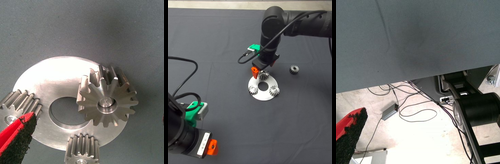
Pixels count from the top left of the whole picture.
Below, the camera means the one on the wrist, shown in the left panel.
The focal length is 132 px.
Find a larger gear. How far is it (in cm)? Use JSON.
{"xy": [107, 100], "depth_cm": 11.3}
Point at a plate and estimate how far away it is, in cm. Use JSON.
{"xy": [53, 74], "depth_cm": 13.2}
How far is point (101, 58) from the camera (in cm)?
13.0
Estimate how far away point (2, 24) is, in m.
0.118
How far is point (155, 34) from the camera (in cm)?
11.9
